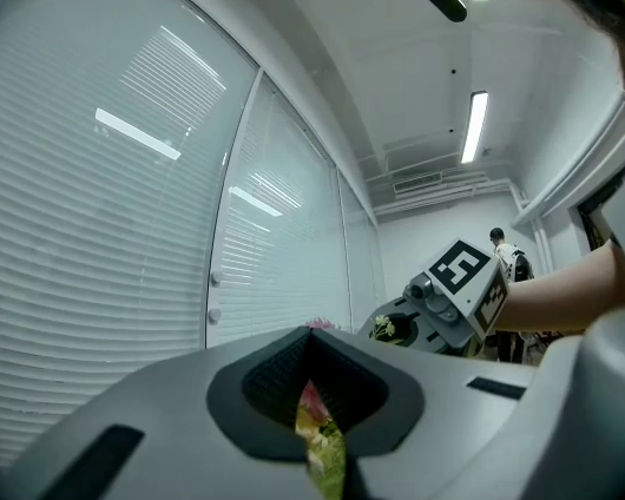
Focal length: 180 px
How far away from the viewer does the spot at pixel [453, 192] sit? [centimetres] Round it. approximately 271 centimetres
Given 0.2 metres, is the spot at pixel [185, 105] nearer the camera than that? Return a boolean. false
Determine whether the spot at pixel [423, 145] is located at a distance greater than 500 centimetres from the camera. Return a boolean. false
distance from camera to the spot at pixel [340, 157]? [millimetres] approximately 1851 millimetres
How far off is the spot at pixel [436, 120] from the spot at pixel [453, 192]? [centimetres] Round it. approximately 136 centimetres
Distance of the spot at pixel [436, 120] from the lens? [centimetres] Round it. approximately 198 centimetres
